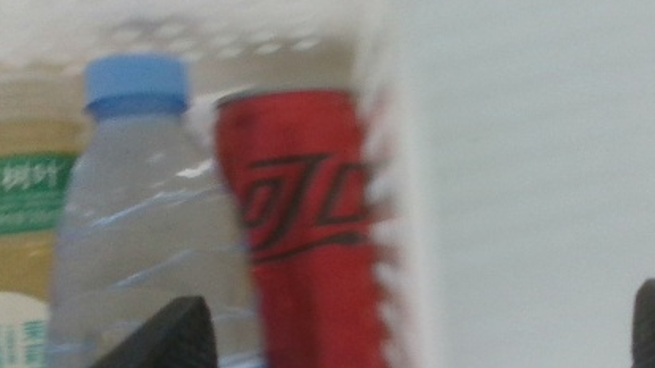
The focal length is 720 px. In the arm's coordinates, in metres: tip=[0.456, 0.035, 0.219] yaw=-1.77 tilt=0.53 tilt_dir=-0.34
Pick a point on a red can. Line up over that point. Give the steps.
Red can: pixel (289, 134)
Where the gripper would land: (387, 304)
Offset right in the picture ≈ -0.035 m
Offset up in the picture ≈ 0.061 m
Picture right, in the arm's axes = (cos(yaw), sin(yaw)) = (cos(-1.77), sin(-1.77)) = (-0.198, -0.980)
Picture up, in the arm's axes = (-sin(yaw), cos(yaw)) = (0.980, -0.198)
Move = offset right × picture right + offset up × picture up = -0.035 × (-0.198, -0.980) + 0.061 × (0.980, -0.198) = (0.067, 0.022) m
Target = tip + move = (0.456, 0.035) + (0.067, 0.022) = (0.523, 0.057) m
Length of the move = √(0.067² + 0.022²) = 0.071 m
Lined up before the move (within 0.02 m)? 0.071 ≥ 0.02, so no
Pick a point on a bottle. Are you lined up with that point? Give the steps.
Bottle: pixel (148, 248)
Where the gripper would land: (387, 304)
Offset right in the picture ≈ -0.071 m
Offset up in the picture ≈ 0.022 m
Picture right, in the arm's axes = (cos(yaw), sin(yaw)) = (cos(-1.77), sin(-1.77)) = (-0.198, -0.980)
Picture up, in the arm's axes = (-sin(yaw), cos(yaw)) = (0.980, -0.198)
Move = offset right × picture right + offset up × picture up = -0.071 × (-0.198, -0.980) + 0.022 × (0.980, -0.198) = (0.036, 0.065) m
Target = tip + move = (0.456, 0.035) + (0.036, 0.065) = (0.492, 0.100) m
Length of the move = √(0.036² + 0.065²) = 0.074 m
Lined up (within 0.02 m)? 0.074 ≥ 0.02, so no
